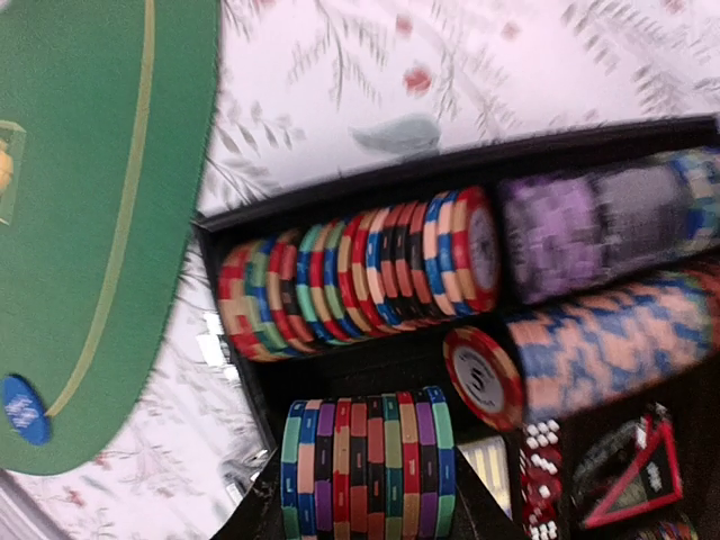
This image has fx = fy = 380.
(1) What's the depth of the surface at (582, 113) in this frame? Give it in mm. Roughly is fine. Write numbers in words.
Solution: One hundred thirty millimetres
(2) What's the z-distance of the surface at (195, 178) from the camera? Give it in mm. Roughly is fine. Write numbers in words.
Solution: One hundred forty-one millimetres
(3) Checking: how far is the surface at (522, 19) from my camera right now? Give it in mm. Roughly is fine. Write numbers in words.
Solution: One hundred twenty-six millimetres
